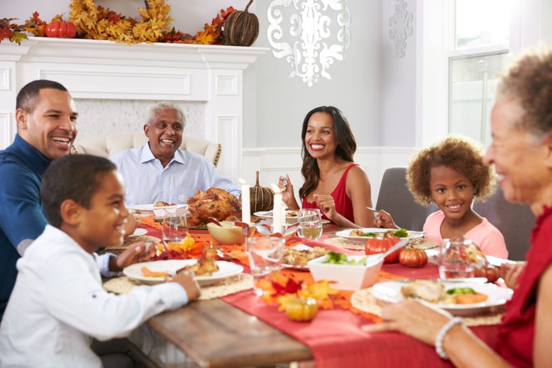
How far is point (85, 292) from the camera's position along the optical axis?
1.37 metres

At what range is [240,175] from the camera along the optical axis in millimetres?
5668

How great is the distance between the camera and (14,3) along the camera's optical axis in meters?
4.98

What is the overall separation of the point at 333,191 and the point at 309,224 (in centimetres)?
112

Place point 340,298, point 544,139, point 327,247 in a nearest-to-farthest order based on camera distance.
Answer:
1. point 544,139
2. point 340,298
3. point 327,247

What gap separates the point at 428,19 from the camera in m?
5.64

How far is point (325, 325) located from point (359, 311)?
0.41 feet

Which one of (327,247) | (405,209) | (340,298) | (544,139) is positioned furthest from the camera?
(405,209)

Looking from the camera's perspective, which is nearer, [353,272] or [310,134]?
[353,272]

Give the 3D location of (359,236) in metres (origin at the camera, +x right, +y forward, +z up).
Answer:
(0.31, 2.35, -0.19)

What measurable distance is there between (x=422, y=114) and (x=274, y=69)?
141 centimetres

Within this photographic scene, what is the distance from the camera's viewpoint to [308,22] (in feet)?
19.9

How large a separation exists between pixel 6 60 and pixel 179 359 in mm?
4071

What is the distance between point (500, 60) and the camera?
524cm

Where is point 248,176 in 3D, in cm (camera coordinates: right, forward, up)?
(-25, 575, 7)

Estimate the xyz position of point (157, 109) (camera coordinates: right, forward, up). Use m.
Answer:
(-0.76, 4.12, 0.48)

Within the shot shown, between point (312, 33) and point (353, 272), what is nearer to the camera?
point (353, 272)

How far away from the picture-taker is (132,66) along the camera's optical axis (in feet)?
17.2

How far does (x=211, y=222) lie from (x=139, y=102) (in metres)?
3.11

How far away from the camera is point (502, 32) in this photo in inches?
205

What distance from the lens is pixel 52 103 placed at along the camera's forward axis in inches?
90.4

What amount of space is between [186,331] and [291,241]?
1098 millimetres

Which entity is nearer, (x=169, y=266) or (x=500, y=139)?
(x=500, y=139)
